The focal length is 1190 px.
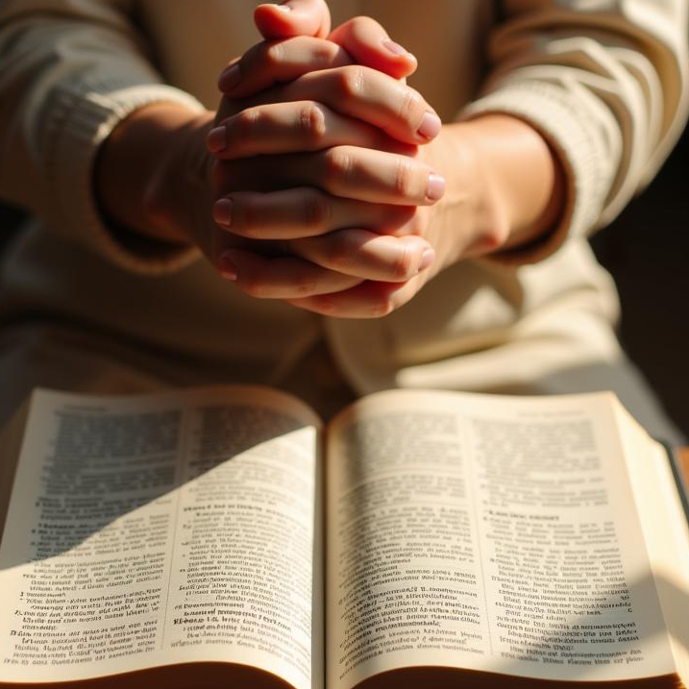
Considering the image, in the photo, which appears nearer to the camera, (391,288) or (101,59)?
(391,288)

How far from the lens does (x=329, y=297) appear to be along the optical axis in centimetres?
76

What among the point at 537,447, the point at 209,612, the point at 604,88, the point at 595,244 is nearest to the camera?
the point at 209,612

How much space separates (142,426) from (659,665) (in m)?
0.34

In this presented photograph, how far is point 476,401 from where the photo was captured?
2.52 feet

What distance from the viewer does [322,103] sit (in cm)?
72

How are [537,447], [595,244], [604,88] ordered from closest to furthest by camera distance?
[537,447] < [604,88] < [595,244]

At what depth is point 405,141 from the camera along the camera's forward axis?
0.73 m

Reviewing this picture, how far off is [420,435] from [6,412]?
0.37 meters

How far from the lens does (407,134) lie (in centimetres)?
73

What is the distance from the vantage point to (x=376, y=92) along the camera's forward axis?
71 cm

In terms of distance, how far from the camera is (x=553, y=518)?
667 mm

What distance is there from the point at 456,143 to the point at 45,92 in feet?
1.03

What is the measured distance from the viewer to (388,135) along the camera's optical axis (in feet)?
2.42

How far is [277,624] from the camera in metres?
0.58

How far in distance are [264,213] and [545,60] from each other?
0.34 meters

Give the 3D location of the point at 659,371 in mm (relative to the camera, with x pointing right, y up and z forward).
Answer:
(527, -45, 2007)

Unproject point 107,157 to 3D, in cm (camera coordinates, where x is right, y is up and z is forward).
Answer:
(-17, 13, 86)

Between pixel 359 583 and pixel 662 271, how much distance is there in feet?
5.82

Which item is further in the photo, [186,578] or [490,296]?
[490,296]

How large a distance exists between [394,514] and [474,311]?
34cm

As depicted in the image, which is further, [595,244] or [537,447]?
[595,244]

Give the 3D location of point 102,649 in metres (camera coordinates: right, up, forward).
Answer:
(-0.12, -0.15, 0.56)
